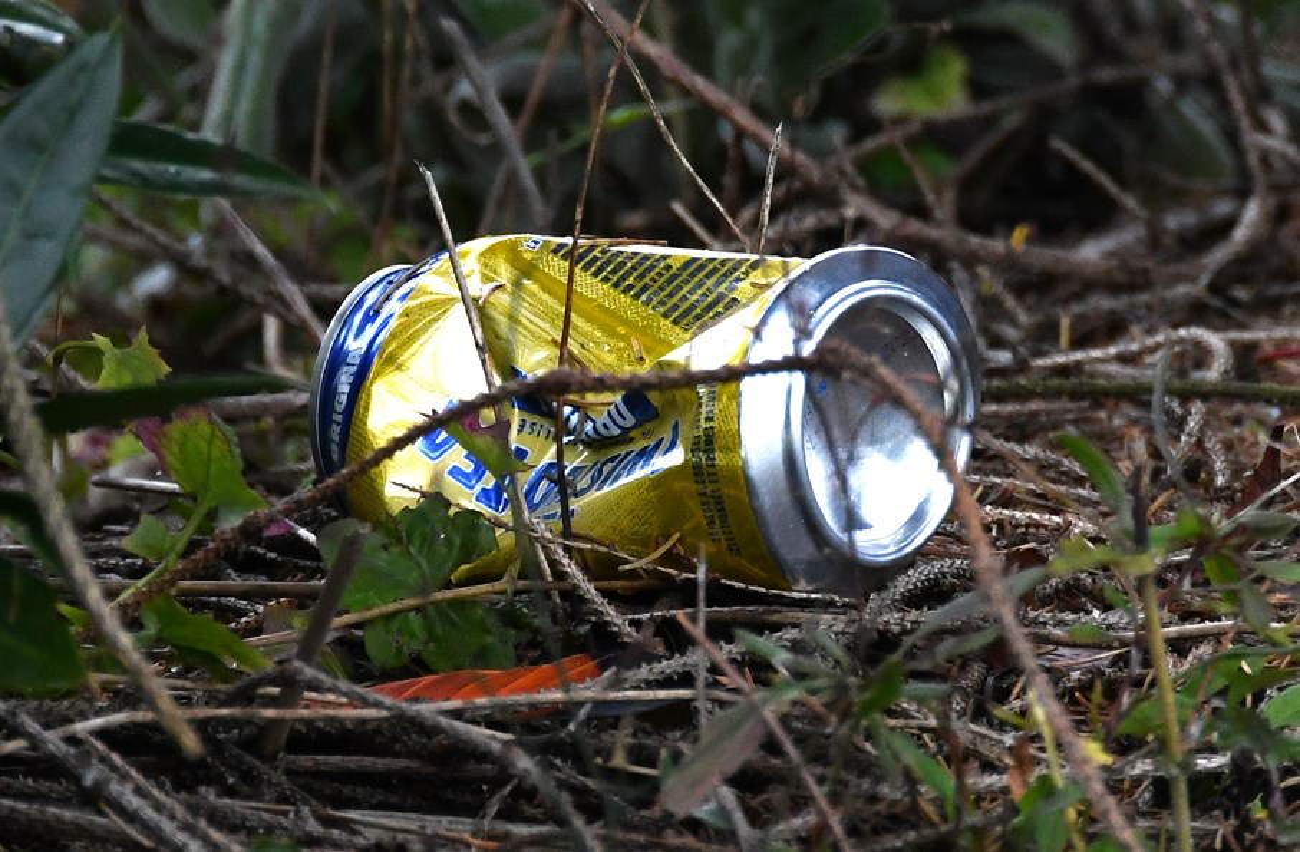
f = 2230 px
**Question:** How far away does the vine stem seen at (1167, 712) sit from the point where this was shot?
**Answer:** 37.1 cm.

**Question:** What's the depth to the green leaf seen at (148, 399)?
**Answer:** 37.9 cm.

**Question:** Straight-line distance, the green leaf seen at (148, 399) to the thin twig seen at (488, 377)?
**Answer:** 8.2 cm.

